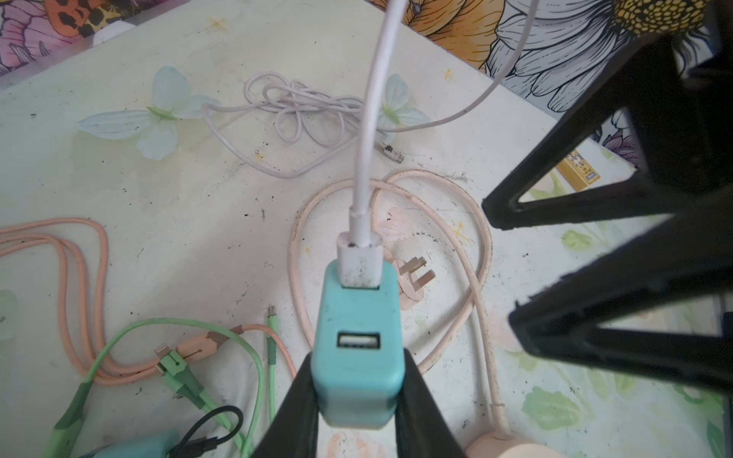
distance from camera to the teal USB charger located at [357, 372]? In metres, please. 0.067
If I drew a straight line from the point at [494, 108] to the teal USB charger located at [357, 372], how long would it be? In metres, please. 0.386
which is nearer, the point at [494, 108] or the point at [390, 161] point at [390, 161]
From where this photo was taken, how far away is the point at [612, 188]? In metres, please. 0.112
how far the point at [612, 188] from the point at [171, 256]
In metres, please. 0.278
How far does the point at [171, 256] lie from the point of view of this shot? In metres, please. 0.205
